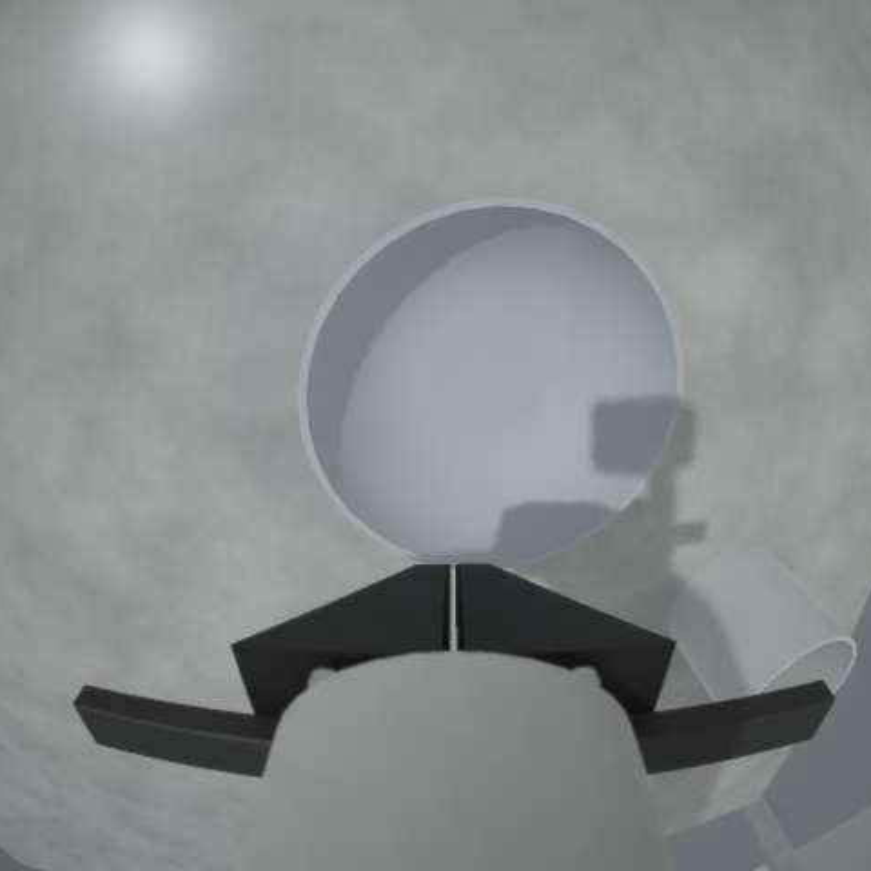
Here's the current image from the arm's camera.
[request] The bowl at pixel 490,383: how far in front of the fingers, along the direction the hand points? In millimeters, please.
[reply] 130
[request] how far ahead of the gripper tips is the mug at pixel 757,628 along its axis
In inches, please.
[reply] 3.8
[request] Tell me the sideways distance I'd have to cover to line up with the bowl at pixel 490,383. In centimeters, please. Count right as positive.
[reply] 1.7
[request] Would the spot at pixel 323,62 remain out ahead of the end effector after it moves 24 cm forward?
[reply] no
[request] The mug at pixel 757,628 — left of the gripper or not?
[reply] no
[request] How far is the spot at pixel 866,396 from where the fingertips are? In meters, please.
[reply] 0.315
